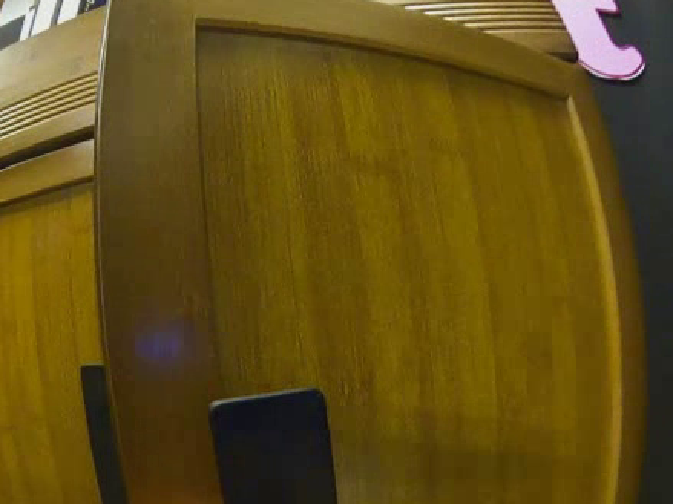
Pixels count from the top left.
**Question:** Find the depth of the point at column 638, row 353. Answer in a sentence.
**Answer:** The point at column 638, row 353 has a depth from the camera of 245 millimeters.

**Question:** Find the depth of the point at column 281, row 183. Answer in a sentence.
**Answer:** The point at column 281, row 183 has a depth from the camera of 175 millimeters.

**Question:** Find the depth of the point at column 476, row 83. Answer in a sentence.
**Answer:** The point at column 476, row 83 has a depth from the camera of 227 millimeters.

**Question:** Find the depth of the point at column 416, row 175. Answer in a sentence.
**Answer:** The point at column 416, row 175 has a depth from the camera of 201 millimeters.

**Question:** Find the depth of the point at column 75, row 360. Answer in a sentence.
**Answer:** The point at column 75, row 360 has a depth from the camera of 301 millimeters.

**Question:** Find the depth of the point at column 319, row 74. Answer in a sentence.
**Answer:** The point at column 319, row 74 has a depth from the camera of 192 millimeters.

